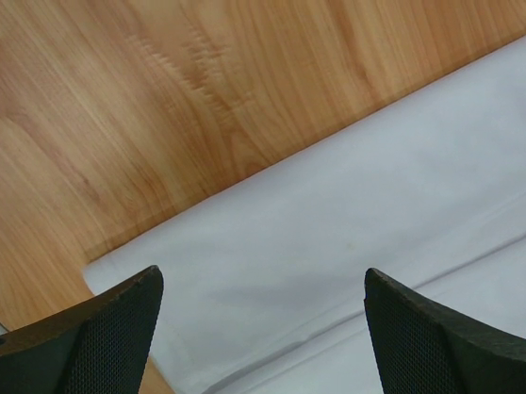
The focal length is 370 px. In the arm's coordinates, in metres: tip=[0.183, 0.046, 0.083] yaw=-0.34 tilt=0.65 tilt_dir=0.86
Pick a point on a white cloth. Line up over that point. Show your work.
White cloth: at (435, 192)
Going straight down, the gripper lands at: (229, 231)
Error right in the image: about 0.140 m
Error up in the image: about 0.019 m
Image right, in the arm's axes = (cos(yaw), sin(yaw)) = (cos(-0.34), sin(-0.34)) = (0.943, -0.333)
Image up, in the arm's axes = (-sin(yaw), cos(yaw)) = (0.333, 0.943)
Move = error right * image right + error up * image up = 0.140 * (0.943, -0.333) + 0.019 * (0.333, 0.943) = (0.138, -0.029) m
Goal = tip + move = (0.183, 0.046) + (0.138, -0.029) = (0.321, 0.017) m
Length of the move = sqrt(0.138^2 + (-0.029)^2) = 0.141 m
Lined up already (within 0.02 m)? 0.141 >= 0.02, so no
